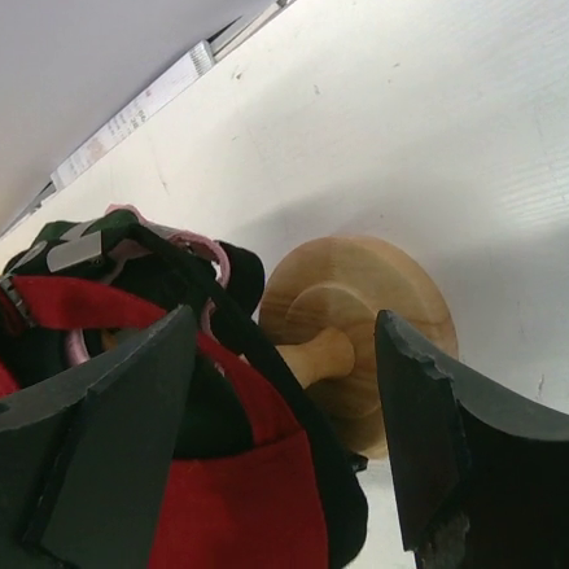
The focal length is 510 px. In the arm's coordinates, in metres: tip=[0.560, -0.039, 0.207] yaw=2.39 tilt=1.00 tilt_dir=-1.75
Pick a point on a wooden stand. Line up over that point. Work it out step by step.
Wooden stand: pixel (328, 289)
Where the gripper would land: (505, 272)
Error right in the picture ≈ -0.110 m
Error up in the picture ≈ -0.019 m
Picture right, in the arm's axes = (cos(yaw), sin(yaw)) = (cos(2.39), sin(2.39)) = (-0.731, 0.683)
Picture up, in the arm's axes = (-sin(yaw), cos(yaw)) = (-0.683, -0.731)
Move = error right × picture right + error up × picture up = -0.110 × (-0.731, 0.683) + (-0.019) × (-0.683, -0.731) = (0.093, -0.061) m
Target = tip + move = (0.560, -0.039) + (0.093, -0.061) = (0.653, -0.100) m
Length of the move = √(0.093² + (-0.061)²) = 0.111 m
Lined up already (within 0.02 m)? 0.111 ≥ 0.02, so no
